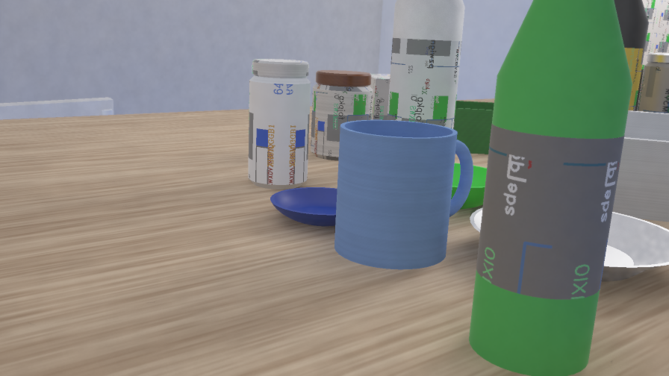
For pixel (x=217, y=364) and the jar at (x=278, y=123), which is farther from the camera? Use a full sentence.
Ranking pixel (x=217, y=364) and the jar at (x=278, y=123) by depth, the farther comes out as the jar at (x=278, y=123).
For the mug at (x=398, y=192) and the bowl at (x=307, y=204), which is farther from the camera? Use a full sentence.
Ranking the mug at (x=398, y=192) and the bowl at (x=307, y=204) by depth, the farther comes out as the bowl.
For pixel (x=466, y=217) and pixel (x=86, y=343), which is farther from the camera? Use a full sentence.
Ranking pixel (x=466, y=217) and pixel (x=86, y=343) by depth, the farther comes out as pixel (x=466, y=217).
